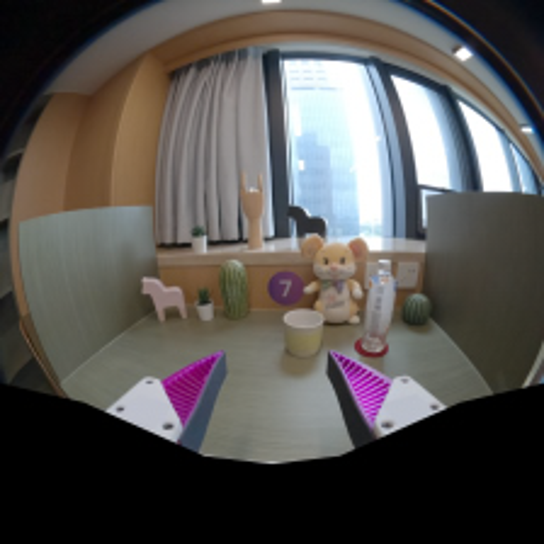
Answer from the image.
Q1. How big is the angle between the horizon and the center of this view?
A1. 14 deg

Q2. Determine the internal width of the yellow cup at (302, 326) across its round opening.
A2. 8.8 cm

